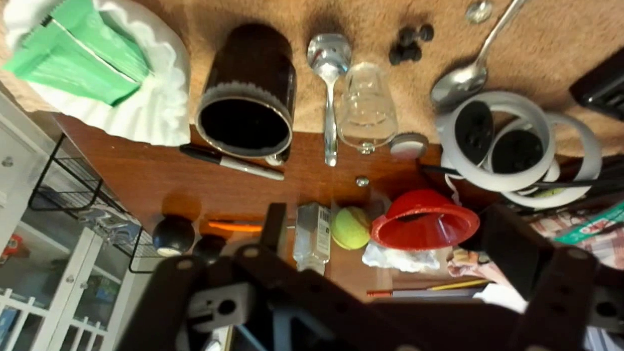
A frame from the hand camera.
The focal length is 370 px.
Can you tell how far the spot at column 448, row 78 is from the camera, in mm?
328 mm
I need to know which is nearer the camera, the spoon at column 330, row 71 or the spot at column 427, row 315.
The spot at column 427, row 315
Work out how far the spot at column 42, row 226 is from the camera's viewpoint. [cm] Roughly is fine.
180 cm
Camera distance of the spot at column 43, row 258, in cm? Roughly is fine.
180 cm
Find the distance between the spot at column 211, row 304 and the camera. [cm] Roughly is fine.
11 cm
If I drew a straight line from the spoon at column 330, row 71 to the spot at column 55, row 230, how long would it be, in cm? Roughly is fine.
206 cm
